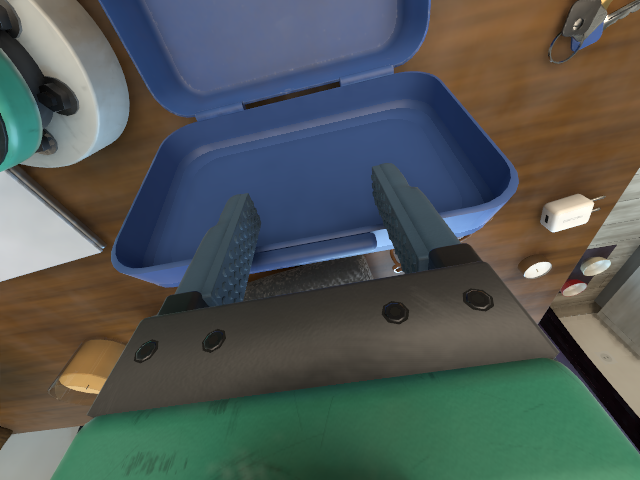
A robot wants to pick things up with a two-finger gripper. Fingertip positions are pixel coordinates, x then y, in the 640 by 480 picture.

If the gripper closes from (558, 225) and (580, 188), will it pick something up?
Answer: Yes

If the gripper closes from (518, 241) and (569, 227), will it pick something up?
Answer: No

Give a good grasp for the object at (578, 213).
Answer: [[534, 227], [591, 191]]

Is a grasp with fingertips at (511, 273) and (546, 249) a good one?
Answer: Yes

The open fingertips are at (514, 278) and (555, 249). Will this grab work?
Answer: Yes

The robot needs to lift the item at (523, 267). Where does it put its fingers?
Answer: [[513, 274], [552, 253]]

